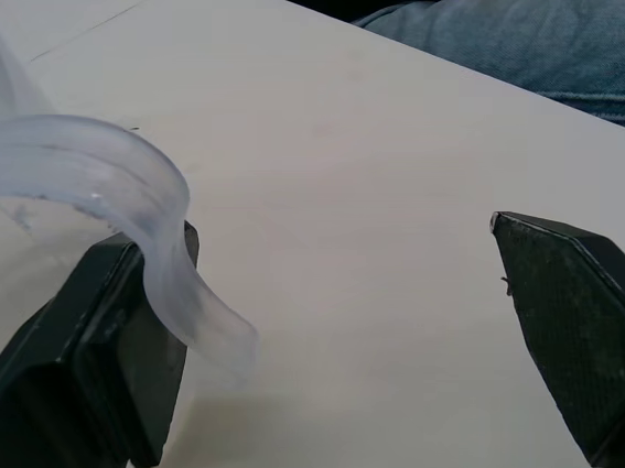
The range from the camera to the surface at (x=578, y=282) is 6.9 cm.
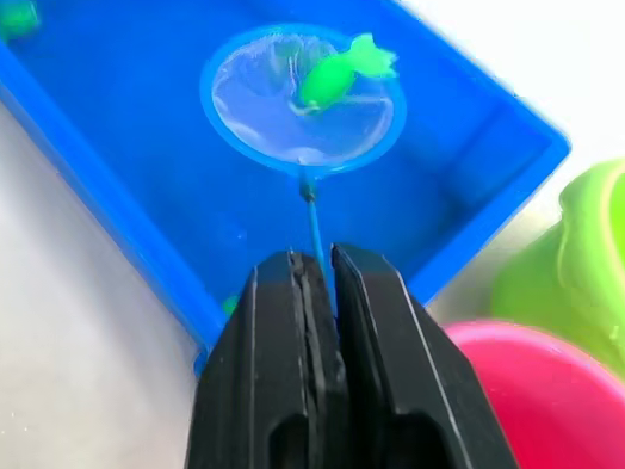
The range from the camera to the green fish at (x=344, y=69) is 19.0 cm.
